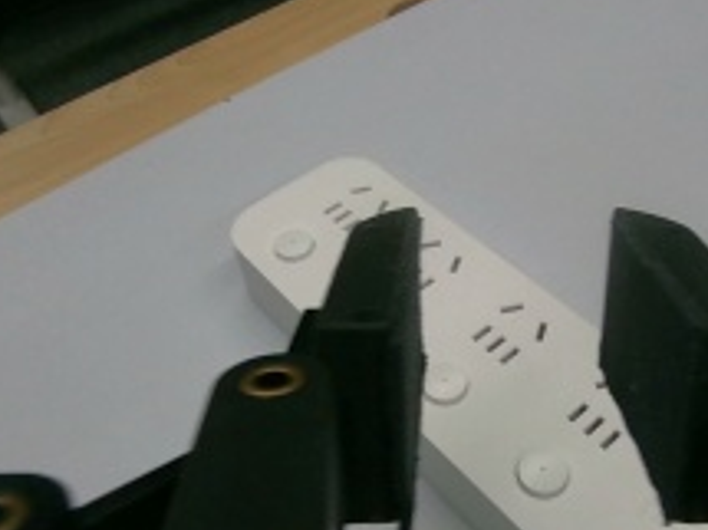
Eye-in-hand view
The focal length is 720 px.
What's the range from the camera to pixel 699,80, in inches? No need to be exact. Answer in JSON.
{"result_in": 14}
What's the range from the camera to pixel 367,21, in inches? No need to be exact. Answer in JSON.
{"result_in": 19}
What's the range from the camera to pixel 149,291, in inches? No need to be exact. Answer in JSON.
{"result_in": 12}
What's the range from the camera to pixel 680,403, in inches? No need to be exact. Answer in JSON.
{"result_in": 3}
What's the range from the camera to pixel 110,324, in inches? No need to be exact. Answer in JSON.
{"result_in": 12}
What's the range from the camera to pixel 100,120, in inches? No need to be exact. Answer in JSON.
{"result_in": 17}
